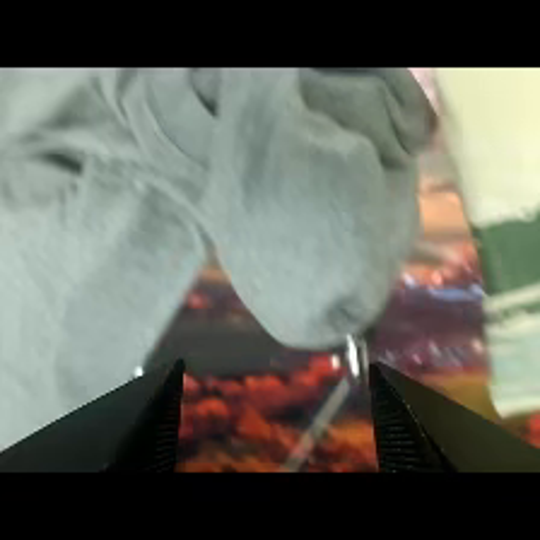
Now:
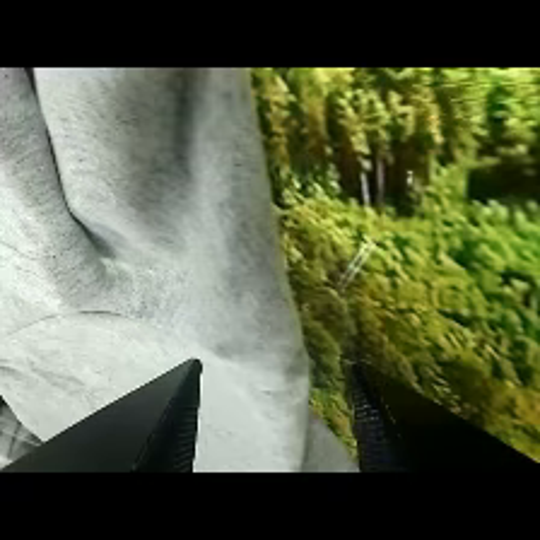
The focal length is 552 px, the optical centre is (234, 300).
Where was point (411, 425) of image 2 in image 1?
on the gripper
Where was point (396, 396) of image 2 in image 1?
on the gripper
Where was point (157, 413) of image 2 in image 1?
on the gripper
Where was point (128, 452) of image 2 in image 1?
on the gripper
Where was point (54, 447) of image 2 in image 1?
on the gripper
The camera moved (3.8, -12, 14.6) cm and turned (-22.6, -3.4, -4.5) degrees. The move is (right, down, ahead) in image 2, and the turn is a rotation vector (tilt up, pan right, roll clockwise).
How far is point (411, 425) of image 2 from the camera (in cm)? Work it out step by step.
Same point in image 1: it moves with the camera, so can't triangulate
Estimated depth ≈ 13.2 cm
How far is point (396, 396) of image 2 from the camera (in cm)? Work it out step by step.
Same point in image 1: it moves with the camera, so can't triangulate
Estimated depth ≈ 14.3 cm
